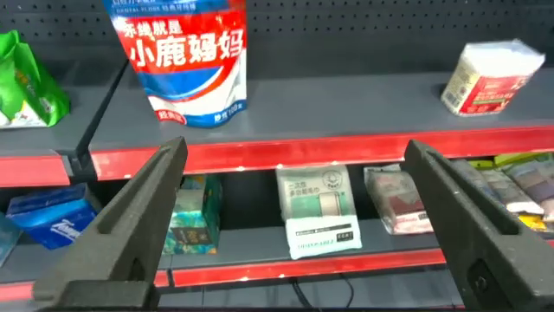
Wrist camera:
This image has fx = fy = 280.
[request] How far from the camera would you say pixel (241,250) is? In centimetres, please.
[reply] approximately 71.1 cm
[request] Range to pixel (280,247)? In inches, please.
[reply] approximately 28.0 in
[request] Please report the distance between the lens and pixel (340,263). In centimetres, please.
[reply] approximately 70.0 cm
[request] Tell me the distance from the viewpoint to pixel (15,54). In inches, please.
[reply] approximately 13.8 in
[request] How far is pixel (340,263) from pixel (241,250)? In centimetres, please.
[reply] approximately 24.9 cm
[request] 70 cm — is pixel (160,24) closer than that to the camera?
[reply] yes
